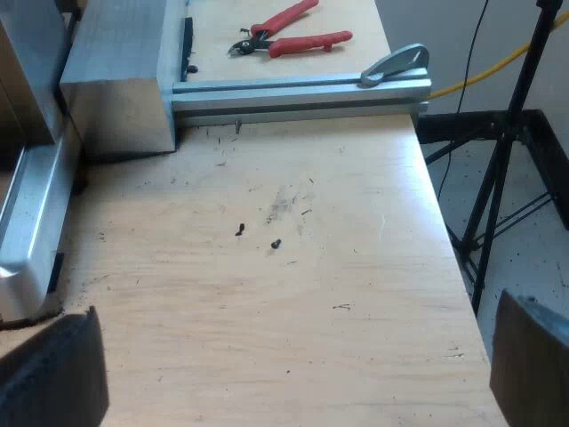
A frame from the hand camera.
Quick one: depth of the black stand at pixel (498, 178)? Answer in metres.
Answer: 1.037 metres.
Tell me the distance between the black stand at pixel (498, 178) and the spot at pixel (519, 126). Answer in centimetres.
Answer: 10.3 centimetres.
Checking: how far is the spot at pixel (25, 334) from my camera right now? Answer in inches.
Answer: 14.8 inches.
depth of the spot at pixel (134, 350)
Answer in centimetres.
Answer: 36.5 centimetres.
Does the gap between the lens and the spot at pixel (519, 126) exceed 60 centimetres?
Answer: Yes.
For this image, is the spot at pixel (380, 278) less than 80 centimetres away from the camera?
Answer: Yes.
